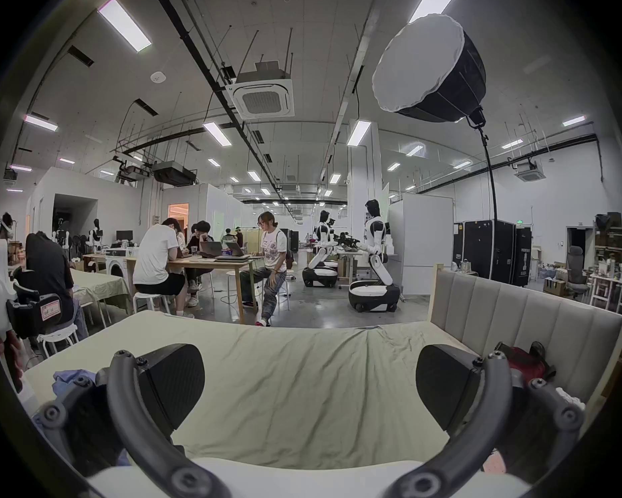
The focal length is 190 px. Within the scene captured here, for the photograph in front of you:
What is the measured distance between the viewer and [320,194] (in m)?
8.233

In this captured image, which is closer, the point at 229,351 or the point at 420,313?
the point at 229,351

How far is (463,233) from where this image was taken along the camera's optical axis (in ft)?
11.297

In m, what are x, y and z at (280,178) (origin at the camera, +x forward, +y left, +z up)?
(8.450, 1.421, 3.284)

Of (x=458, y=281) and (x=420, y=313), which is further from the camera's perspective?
(x=420, y=313)

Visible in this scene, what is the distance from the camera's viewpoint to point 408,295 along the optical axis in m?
2.897

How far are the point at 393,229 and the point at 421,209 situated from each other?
0.720 meters

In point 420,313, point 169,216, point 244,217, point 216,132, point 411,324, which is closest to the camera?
point 411,324

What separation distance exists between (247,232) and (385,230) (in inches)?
240.93

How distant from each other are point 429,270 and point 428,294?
43.7 centimetres

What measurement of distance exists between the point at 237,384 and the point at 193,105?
20.546 feet

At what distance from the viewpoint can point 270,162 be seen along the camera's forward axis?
795.1 cm

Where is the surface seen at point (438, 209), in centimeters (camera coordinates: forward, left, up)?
(272.8, -216.3, 67.4)

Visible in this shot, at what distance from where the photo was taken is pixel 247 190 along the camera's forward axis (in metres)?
8.027

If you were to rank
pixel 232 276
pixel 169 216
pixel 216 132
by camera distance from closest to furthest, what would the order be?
pixel 232 276
pixel 216 132
pixel 169 216

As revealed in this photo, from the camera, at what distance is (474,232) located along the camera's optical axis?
3.063 metres

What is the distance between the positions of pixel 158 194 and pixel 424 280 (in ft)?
29.535

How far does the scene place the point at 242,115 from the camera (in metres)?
2.798

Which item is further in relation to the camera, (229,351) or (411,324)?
(411,324)

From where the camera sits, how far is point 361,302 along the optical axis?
7.979 feet

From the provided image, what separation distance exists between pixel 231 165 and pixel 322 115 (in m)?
4.285

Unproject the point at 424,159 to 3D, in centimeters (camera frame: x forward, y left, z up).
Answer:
(635.0, -464.5, 369.3)

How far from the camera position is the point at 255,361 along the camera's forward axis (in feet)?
2.238
